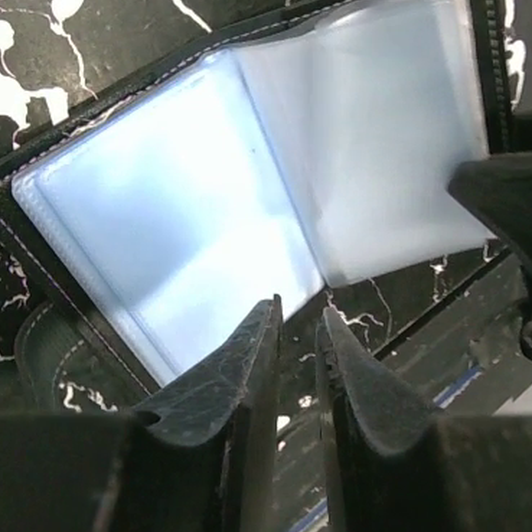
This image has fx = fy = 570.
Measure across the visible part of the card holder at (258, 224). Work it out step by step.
Actual size ≈ 14.3 cm
Edge pixels: (34, 279), (503, 66)
Apparent size = sqrt((503 - 34)^2 + (279 - 66)^2) = 515 px
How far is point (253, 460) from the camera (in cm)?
8.8
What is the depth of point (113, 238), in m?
0.157
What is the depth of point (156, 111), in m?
0.152
